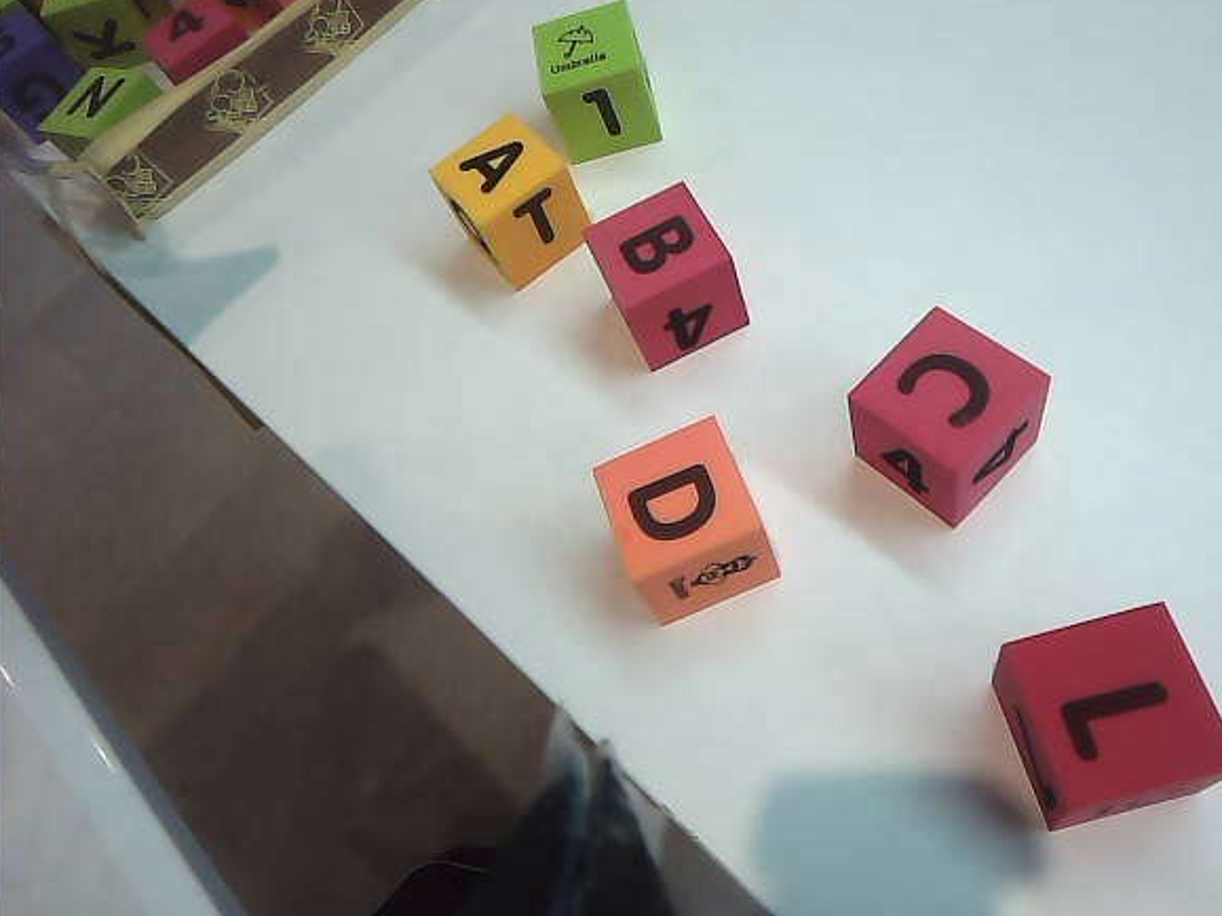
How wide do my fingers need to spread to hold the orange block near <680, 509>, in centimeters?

5.0

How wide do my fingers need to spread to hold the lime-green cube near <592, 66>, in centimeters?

5.1

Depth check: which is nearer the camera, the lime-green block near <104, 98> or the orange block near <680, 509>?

orange block

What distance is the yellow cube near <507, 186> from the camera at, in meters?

0.443

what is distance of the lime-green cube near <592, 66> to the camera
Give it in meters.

0.471

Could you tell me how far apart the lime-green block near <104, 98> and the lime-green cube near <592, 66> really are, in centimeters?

28.7

